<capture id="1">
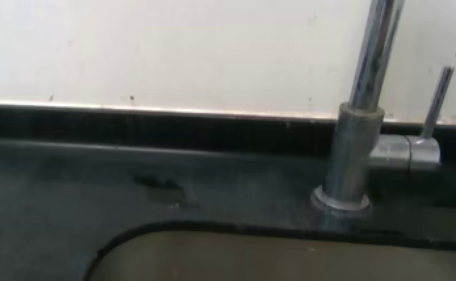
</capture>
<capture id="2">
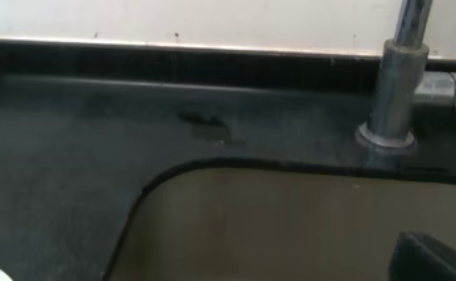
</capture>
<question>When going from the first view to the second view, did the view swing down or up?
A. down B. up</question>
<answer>A</answer>
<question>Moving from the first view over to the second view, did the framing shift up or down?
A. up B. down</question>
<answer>B</answer>
